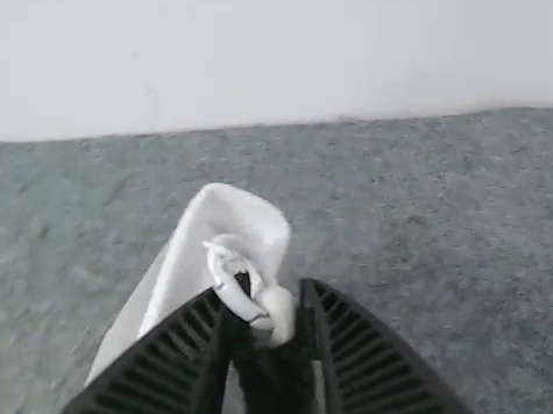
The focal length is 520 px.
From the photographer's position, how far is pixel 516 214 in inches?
13.36

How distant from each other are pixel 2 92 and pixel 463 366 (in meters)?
0.39

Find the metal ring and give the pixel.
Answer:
(228,275)

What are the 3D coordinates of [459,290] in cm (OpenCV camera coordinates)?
(11.0, 5.0, 31.3)

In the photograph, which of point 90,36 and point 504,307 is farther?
point 90,36

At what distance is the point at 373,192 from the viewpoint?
1.209ft

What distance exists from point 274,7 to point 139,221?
179mm

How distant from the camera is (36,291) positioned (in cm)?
36.5

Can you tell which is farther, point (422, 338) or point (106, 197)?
point (106, 197)

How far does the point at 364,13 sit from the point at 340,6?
0.056 ft

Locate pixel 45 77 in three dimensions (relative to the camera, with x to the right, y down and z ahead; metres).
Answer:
(-0.174, -0.098, 0.404)

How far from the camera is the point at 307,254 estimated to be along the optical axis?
346 mm

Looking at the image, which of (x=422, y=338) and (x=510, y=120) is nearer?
(x=422, y=338)

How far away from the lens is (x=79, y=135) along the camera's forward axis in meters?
0.45

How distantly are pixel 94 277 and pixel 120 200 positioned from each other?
0.07 meters

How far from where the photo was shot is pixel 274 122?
41.9 centimetres

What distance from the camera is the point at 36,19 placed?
1.196 feet

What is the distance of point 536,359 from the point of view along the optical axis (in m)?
0.28
